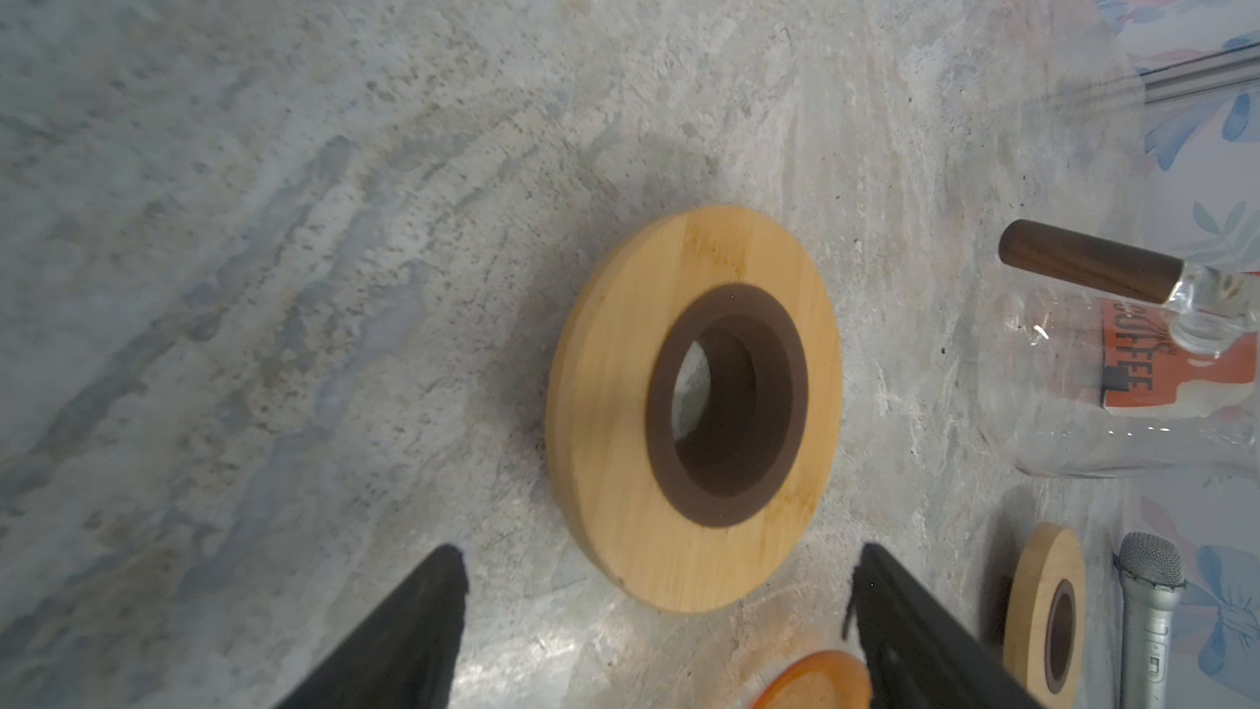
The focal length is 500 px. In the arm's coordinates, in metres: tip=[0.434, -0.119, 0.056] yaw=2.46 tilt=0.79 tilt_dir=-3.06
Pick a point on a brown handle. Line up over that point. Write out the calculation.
Brown handle: at (1098, 263)
Going straight down, the gripper lands at: (602, 534)
Gap right in the picture ≈ 0.234 m
Gap up in the picture ≈ 0.065 m
Picture right, in the arm's axes = (cos(yaw), sin(yaw)) = (cos(2.46), sin(2.46)) = (-0.777, 0.630)
Picture up, in the arm's axes = (-sin(yaw), cos(yaw)) = (-0.630, -0.777)
Move = gap right · picture right + gap up · picture up = 0.234 · (-0.777, 0.630) + 0.065 · (-0.630, -0.777) = (-0.223, 0.097) m
New position = tip + move = (0.434, -0.119) + (-0.223, 0.097) = (0.211, -0.022) m
Length of the move = √((-0.223)² + 0.097²) = 0.243 m
Already lined up (within 0.02 m)? 0.243 ≥ 0.02, so no
